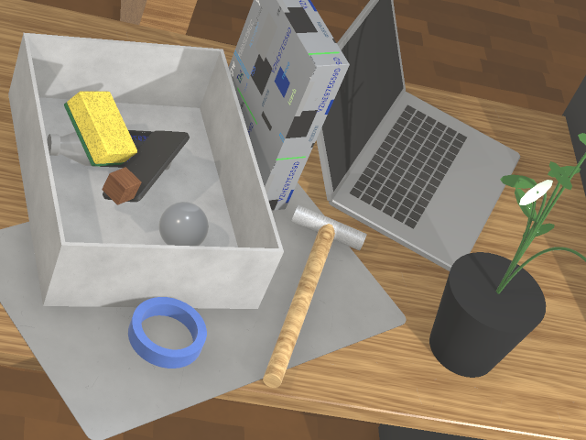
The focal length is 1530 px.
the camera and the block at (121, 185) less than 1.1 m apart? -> No.
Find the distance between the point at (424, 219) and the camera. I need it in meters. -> I'd estimate 2.33 m.
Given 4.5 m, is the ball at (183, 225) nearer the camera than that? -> Yes.
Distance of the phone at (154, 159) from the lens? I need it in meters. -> Approximately 2.14 m.
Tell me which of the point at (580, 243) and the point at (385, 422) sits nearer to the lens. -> The closer one is the point at (385, 422).
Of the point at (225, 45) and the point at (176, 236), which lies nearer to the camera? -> The point at (176, 236) is closest.
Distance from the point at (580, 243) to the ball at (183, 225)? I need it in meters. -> About 0.69 m.
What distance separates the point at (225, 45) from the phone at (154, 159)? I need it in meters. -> 0.41 m
